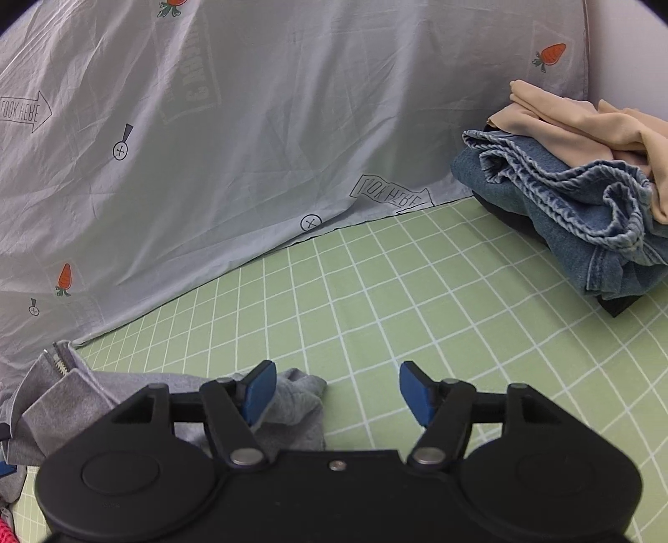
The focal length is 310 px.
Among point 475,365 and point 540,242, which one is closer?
point 475,365

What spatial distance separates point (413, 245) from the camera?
0.358 metres

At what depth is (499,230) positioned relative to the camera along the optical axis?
33.1 centimetres

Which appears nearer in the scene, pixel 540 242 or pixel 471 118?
pixel 540 242

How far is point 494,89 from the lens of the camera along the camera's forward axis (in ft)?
1.017

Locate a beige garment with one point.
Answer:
[585, 125]

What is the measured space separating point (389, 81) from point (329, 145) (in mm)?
114

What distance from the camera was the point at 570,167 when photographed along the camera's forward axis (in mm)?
204

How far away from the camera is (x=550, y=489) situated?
0.127 feet

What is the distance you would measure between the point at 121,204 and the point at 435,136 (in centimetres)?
44.8

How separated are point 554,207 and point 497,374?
0.135 m

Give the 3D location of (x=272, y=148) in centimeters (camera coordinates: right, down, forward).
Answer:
(-8.9, -18.2, 36.5)

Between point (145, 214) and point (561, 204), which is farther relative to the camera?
point (145, 214)

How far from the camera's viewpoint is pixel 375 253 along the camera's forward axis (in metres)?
0.368

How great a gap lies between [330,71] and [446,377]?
0.343 meters

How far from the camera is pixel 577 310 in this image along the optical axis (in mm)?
224

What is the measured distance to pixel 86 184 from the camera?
318 mm

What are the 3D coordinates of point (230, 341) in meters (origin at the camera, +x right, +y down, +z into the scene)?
(-0.127, 0.059, 0.338)
